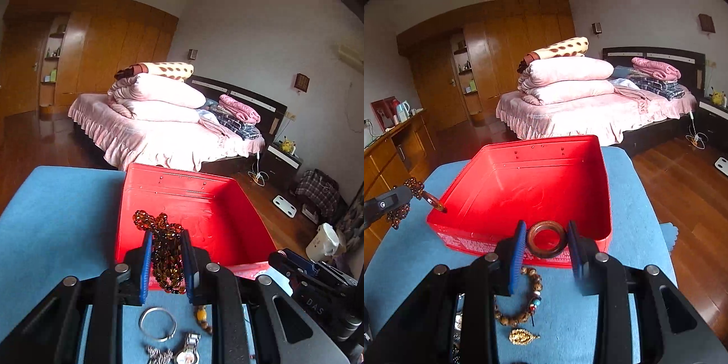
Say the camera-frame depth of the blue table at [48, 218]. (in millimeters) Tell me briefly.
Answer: Around 226 mm.
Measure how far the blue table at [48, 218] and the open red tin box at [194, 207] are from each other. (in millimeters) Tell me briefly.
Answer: Approximately 295 mm.
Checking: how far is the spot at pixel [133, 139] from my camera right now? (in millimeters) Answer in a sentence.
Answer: It's about 888 mm away.
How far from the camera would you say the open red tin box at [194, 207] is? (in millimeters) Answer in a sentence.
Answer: It's about 373 mm away.
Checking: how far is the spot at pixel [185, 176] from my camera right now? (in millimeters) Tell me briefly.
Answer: Estimated at 367 mm.
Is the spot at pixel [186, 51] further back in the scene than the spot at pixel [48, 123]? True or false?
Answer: true
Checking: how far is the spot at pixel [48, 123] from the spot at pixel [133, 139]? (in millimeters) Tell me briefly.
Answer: Estimated: 2156 mm.
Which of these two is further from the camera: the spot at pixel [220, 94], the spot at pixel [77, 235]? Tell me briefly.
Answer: The spot at pixel [220, 94], I'd say.
